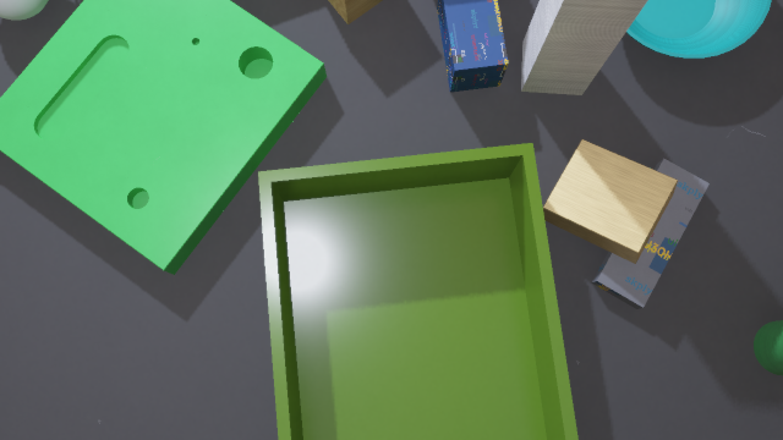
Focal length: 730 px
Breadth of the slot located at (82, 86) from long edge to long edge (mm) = 26
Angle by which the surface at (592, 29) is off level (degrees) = 90
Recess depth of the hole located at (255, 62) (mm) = 24
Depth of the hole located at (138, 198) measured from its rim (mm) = 12
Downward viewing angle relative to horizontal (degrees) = 79
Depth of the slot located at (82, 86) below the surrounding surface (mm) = 6
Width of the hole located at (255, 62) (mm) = 27
